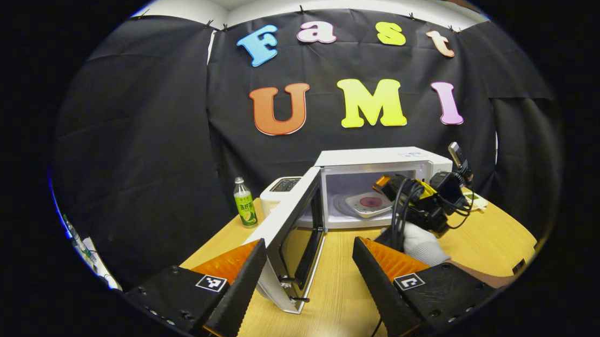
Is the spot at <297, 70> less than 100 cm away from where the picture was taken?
yes

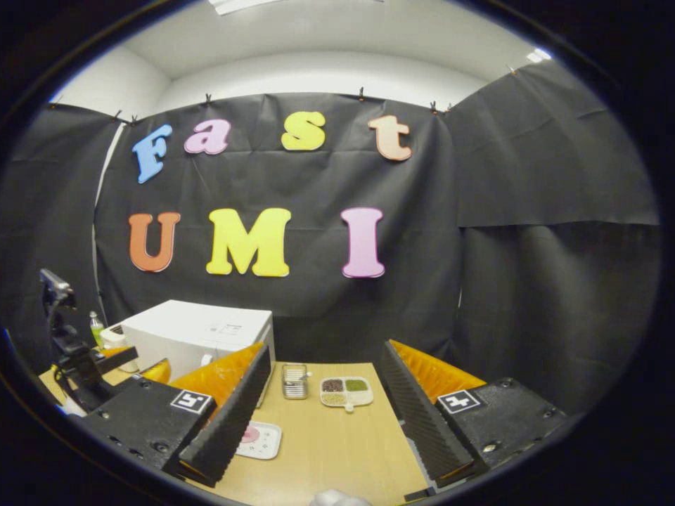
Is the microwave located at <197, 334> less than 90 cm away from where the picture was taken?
yes

